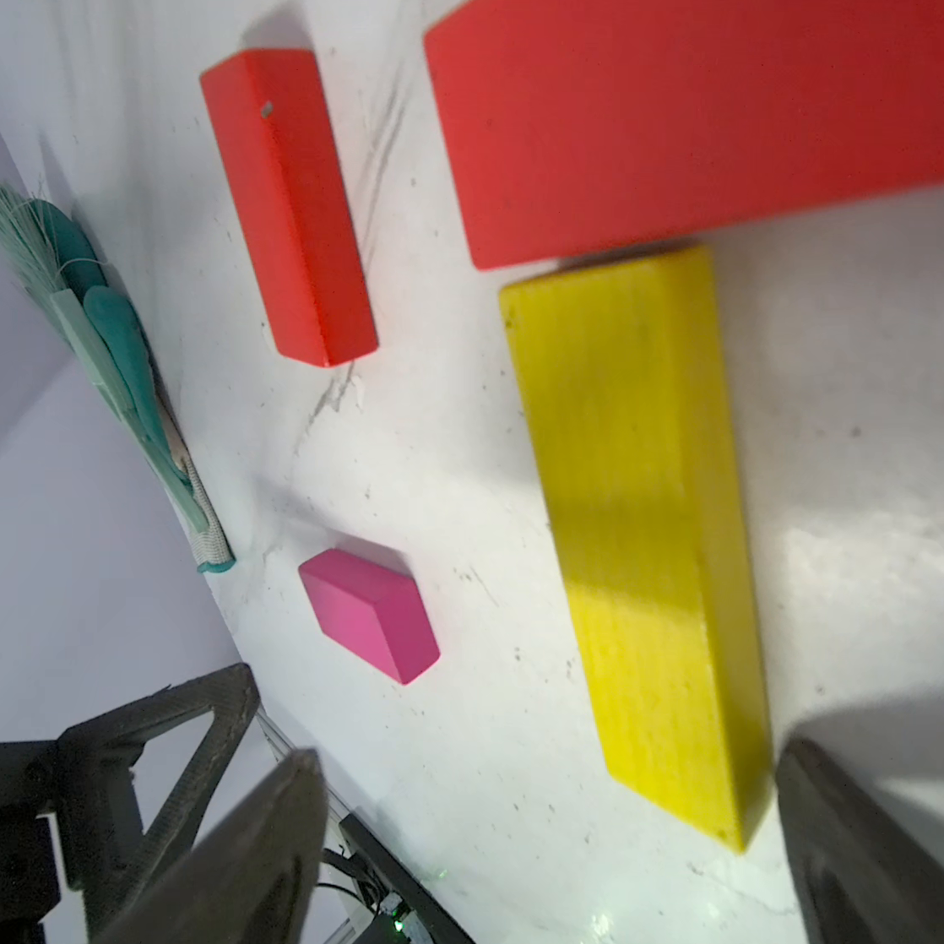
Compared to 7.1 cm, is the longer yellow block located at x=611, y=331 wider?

no

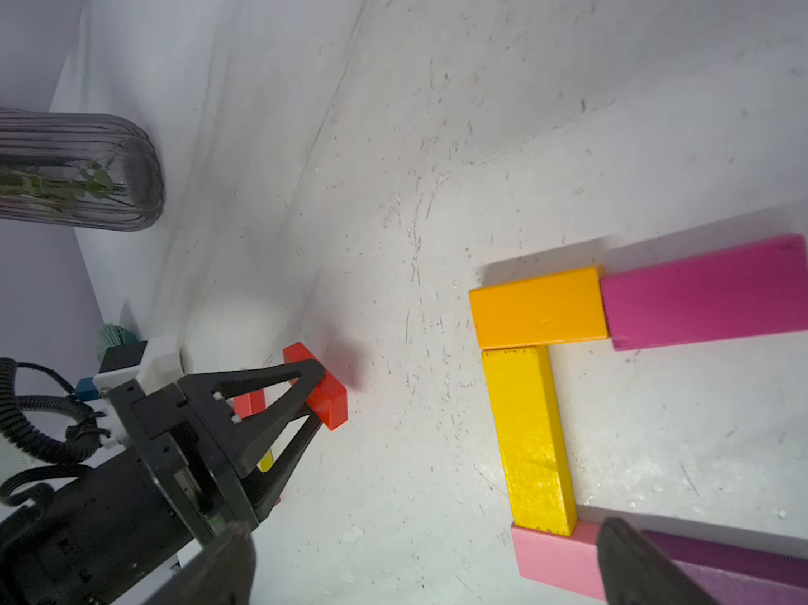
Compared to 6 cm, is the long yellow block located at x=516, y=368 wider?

no

